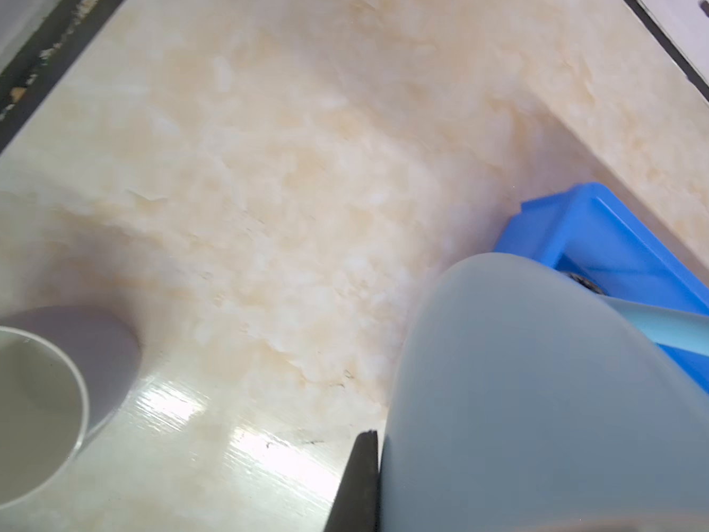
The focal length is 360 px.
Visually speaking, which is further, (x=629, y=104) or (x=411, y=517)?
(x=629, y=104)

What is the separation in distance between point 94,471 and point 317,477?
0.16m

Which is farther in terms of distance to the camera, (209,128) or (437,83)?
(437,83)

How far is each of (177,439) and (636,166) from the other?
1.639 ft

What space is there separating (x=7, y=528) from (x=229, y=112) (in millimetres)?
315

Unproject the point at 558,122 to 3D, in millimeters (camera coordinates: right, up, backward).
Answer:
(205, 135, -336)

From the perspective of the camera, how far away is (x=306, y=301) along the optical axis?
302 millimetres

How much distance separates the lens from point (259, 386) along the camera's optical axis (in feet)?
0.98

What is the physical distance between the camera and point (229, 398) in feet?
0.97

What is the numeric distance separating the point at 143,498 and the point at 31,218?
205 mm

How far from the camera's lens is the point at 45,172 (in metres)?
0.26

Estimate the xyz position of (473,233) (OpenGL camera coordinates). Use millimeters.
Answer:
(113, 29, -325)

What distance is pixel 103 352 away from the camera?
0.22 metres

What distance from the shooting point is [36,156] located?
26.0 cm

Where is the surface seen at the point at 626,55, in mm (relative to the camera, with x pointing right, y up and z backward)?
(290, 210, -348)

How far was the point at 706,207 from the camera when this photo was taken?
14.96 inches

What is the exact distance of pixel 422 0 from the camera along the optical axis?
30.7cm

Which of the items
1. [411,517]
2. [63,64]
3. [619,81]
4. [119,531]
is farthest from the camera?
[619,81]

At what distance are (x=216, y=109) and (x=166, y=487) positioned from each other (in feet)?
0.90

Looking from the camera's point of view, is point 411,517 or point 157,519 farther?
point 157,519

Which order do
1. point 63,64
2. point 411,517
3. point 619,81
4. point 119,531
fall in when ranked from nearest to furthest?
1. point 411,517
2. point 63,64
3. point 119,531
4. point 619,81

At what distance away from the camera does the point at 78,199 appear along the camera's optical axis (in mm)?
266

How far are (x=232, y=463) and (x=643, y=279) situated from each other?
1.230 feet
